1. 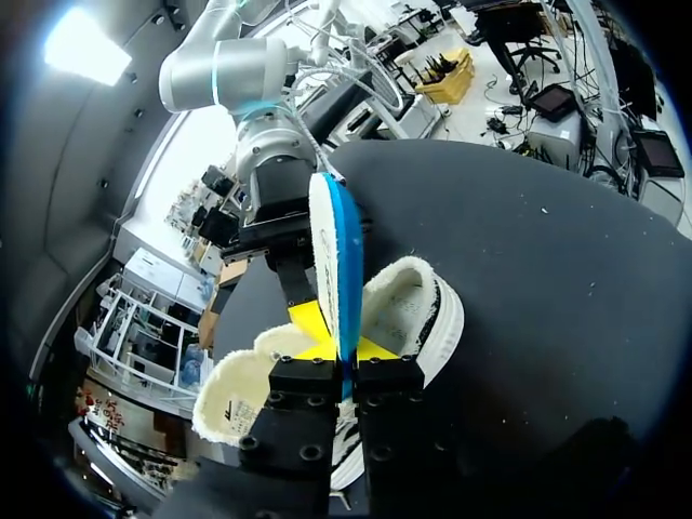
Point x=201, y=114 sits 311.8 cm from the camera.
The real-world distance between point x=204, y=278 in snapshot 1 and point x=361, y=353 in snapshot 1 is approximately 447.6 cm.
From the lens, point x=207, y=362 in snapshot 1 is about 232.4 cm away.
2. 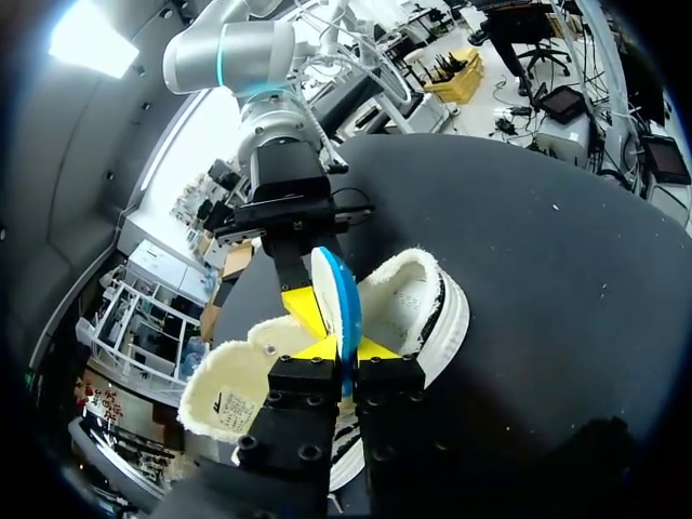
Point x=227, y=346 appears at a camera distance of 11.8 cm.
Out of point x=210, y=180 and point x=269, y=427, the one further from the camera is point x=210, y=180.
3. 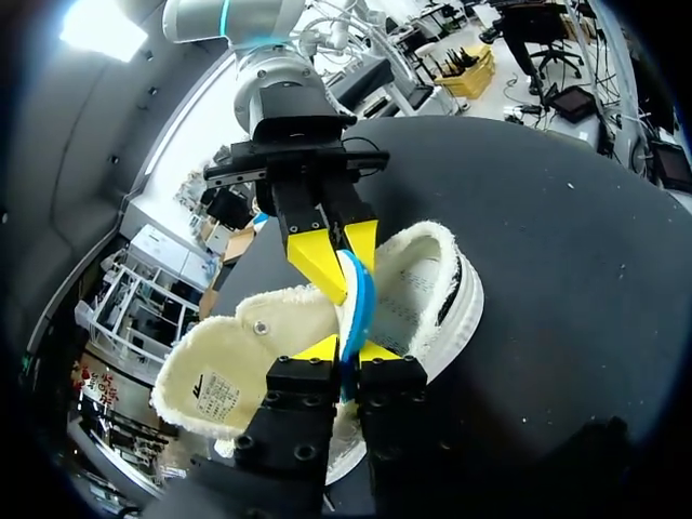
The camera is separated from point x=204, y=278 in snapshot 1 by 365.3 cm.
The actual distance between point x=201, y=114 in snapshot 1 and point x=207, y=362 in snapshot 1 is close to 431.5 cm.
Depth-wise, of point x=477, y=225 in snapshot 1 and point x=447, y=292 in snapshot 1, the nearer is point x=447, y=292 in snapshot 1.
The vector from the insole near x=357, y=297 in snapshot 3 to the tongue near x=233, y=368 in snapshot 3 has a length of 8.7 cm.
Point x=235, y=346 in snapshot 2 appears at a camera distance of 12.1 cm.
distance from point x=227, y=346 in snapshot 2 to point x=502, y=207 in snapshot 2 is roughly 23.2 cm
